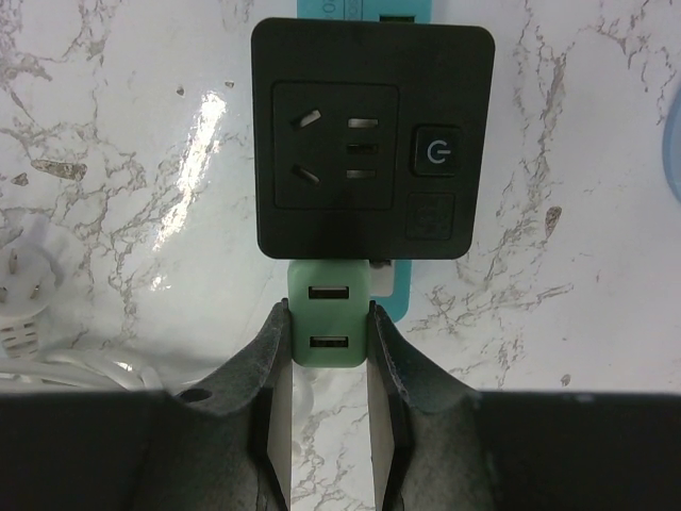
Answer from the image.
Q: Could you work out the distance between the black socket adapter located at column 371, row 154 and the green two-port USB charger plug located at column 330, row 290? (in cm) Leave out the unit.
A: 4.4
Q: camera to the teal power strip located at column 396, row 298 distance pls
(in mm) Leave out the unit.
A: 178
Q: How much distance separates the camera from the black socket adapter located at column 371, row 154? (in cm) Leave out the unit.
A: 10.4
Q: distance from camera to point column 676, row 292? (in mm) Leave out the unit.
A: 214
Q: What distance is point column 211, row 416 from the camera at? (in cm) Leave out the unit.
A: 4.3
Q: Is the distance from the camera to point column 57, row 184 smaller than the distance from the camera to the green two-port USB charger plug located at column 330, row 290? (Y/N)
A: N
